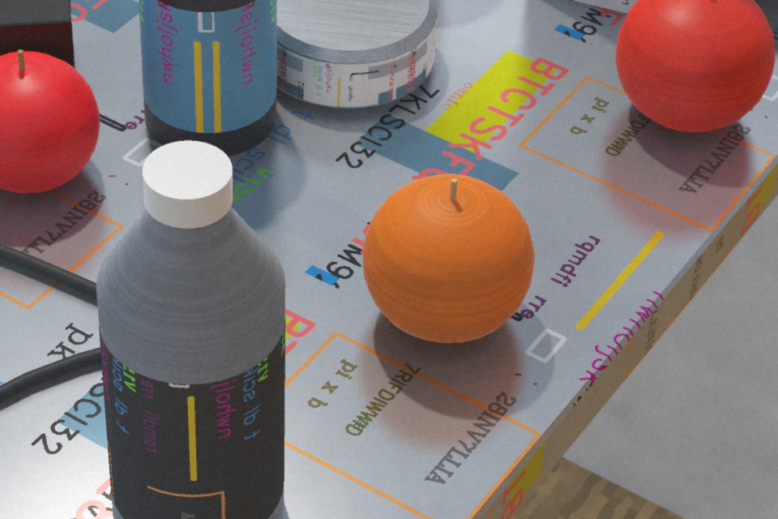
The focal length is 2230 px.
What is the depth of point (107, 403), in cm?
80.4
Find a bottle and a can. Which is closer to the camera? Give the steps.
Bottle: pixel (193, 350), depth ≈ 75.7 cm
Can: pixel (353, 50), depth ≈ 101.9 cm
Compare the depths: 75.7 < 101.9
Closer: bottle
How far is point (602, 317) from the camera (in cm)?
94.7
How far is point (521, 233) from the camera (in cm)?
90.5
